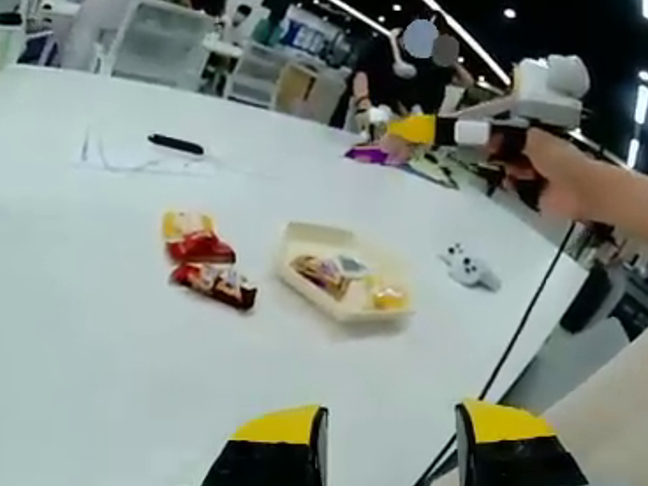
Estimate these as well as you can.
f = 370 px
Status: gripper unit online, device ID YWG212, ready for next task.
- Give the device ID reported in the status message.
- YWG212
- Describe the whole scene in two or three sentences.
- A large white table holds a shallow cream tray with small items in it, some colourful snack packets, a black pen and a white game controller. A person in dark clothing is at the far side of the table, and an arm reaches in from the right holding a yellow, black and white device. Two yellow-and-black gripper fingers are visible at the bottom, and the background looks like an indoor workspace with chairs and ceiling lights.
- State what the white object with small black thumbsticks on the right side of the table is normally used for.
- Playing video games
- Depth check: which is nearer the camera, point (273, 60) or point (525, 95)?
- Point (525, 95)
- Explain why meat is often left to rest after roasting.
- Resting lets the juices settle back through the meat, so less is lost when it is cut.
- Tell me the distance between the camera and point (442, 240). Round it.
- 35 inches
- What's the range from the camera to the container at (342, 275)? Round it.
- 20 inches
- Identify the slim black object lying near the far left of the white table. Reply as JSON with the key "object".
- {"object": "pen"}
